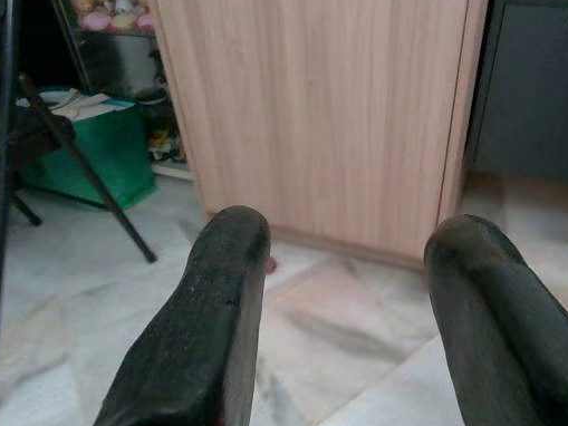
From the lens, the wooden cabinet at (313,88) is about 820mm away.
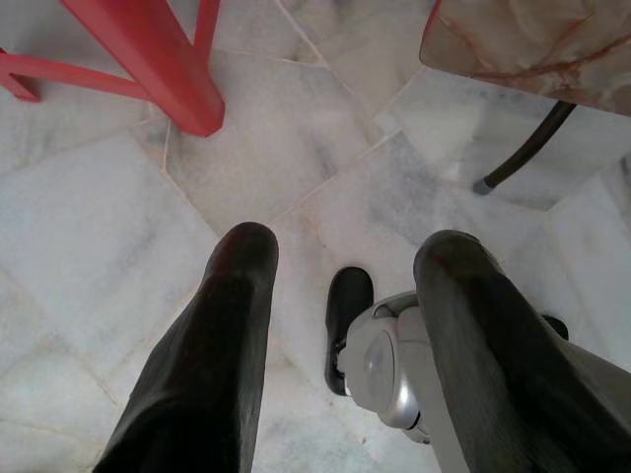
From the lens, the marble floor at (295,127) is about 659mm away.
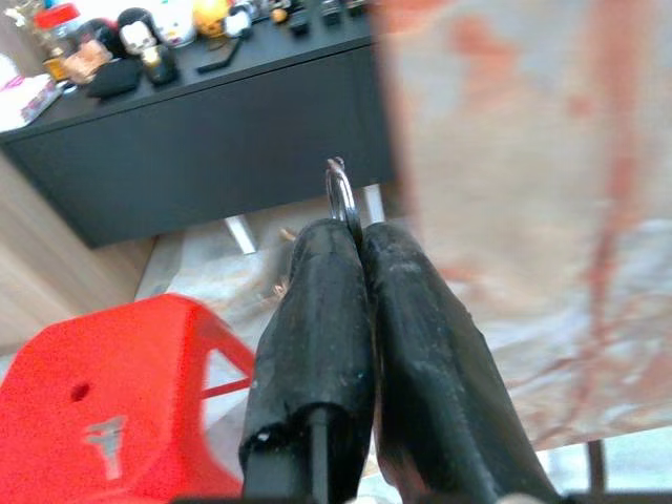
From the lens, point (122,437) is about 441mm away.
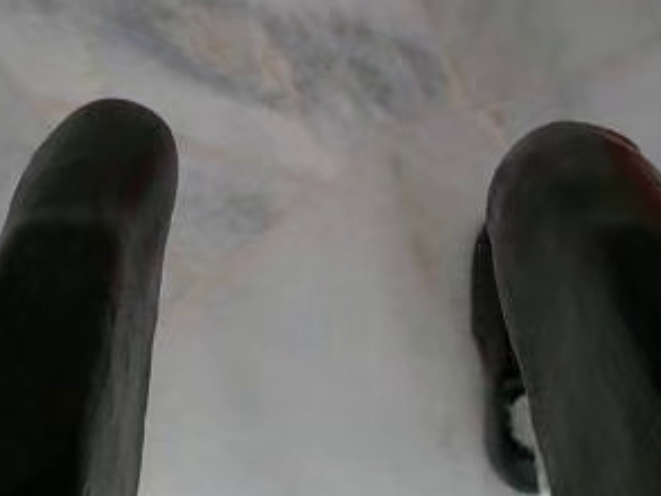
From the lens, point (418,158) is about 682mm away.
